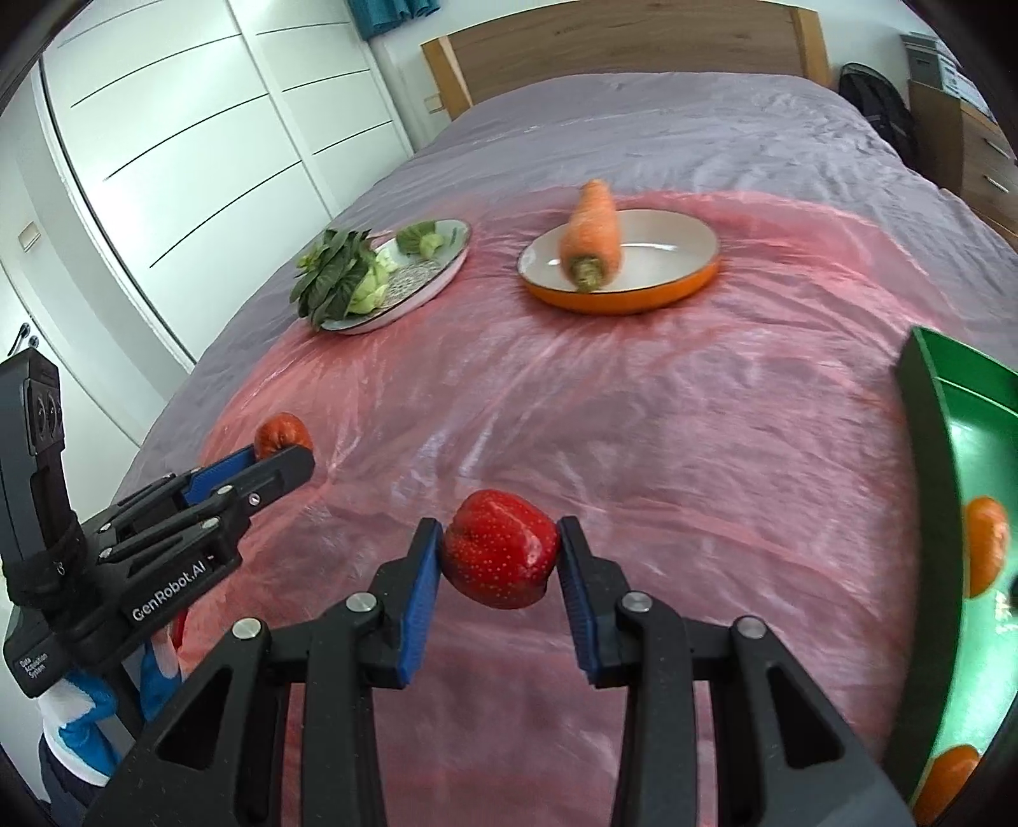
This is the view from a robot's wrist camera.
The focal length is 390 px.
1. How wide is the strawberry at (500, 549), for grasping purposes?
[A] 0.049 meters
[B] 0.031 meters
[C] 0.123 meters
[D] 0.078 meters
[B] 0.031 meters
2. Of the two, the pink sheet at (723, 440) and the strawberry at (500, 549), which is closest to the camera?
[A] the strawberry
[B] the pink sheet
[A] the strawberry
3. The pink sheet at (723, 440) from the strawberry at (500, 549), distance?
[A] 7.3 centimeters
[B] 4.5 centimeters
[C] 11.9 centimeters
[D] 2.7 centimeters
[C] 11.9 centimeters
